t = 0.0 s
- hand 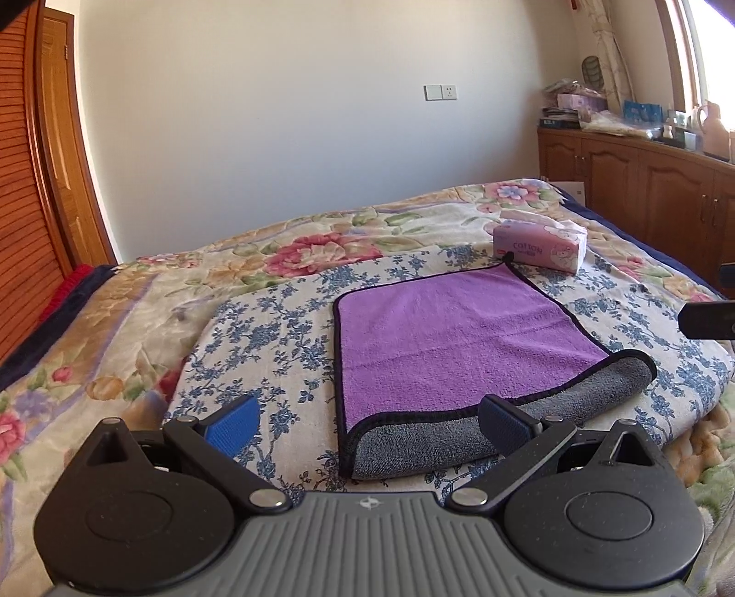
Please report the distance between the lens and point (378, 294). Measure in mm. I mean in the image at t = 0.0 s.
~502 mm
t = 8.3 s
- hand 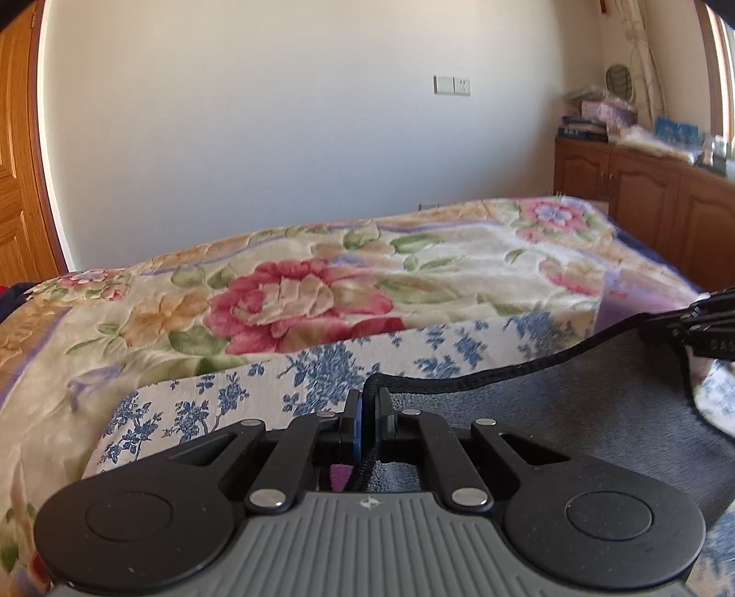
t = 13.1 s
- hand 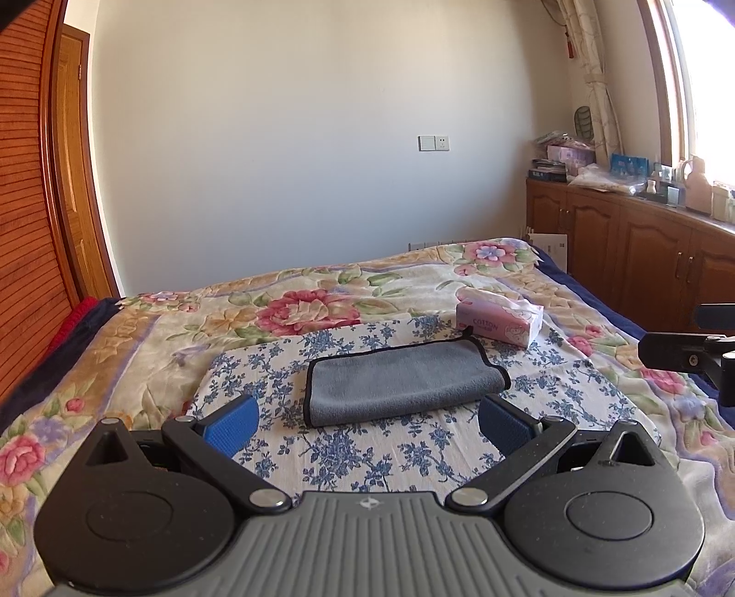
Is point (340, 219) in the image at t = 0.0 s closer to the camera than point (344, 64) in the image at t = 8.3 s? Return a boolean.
true
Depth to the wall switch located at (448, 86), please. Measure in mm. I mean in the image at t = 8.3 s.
~1223 mm
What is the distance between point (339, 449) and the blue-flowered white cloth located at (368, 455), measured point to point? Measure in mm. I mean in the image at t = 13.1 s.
~39 mm
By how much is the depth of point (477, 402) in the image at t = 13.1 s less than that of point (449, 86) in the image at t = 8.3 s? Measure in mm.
757 mm
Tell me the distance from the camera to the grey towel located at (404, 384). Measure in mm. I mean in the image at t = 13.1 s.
~509 mm
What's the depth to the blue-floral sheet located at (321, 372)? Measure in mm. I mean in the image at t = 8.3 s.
~306 mm
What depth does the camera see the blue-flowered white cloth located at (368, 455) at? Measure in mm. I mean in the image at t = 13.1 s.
~397 mm
